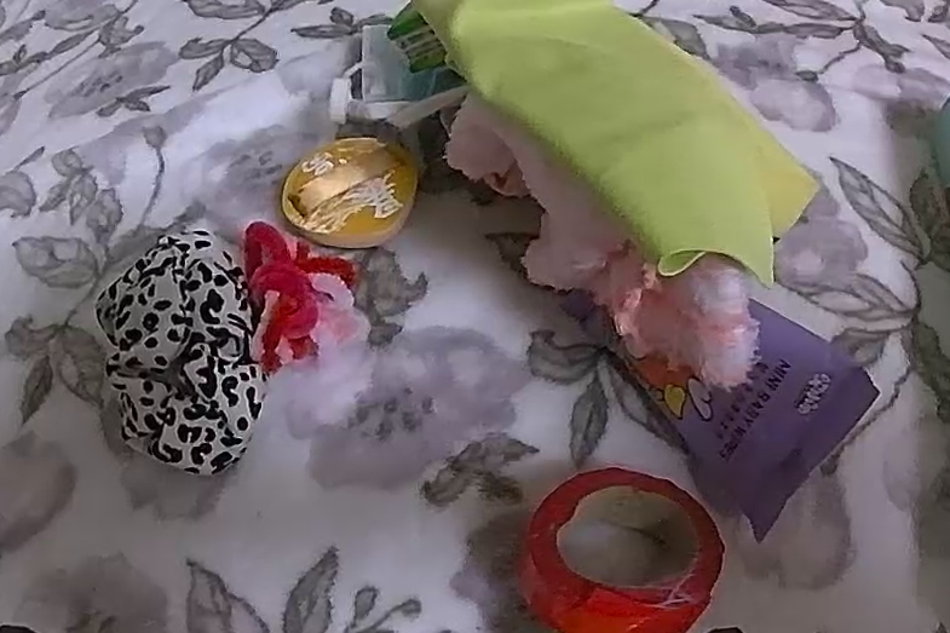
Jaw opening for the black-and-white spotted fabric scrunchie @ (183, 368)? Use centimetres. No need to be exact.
5
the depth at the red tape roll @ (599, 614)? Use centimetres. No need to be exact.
18
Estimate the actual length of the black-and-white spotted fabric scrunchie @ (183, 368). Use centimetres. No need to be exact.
8
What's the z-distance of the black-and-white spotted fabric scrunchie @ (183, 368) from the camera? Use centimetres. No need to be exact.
23
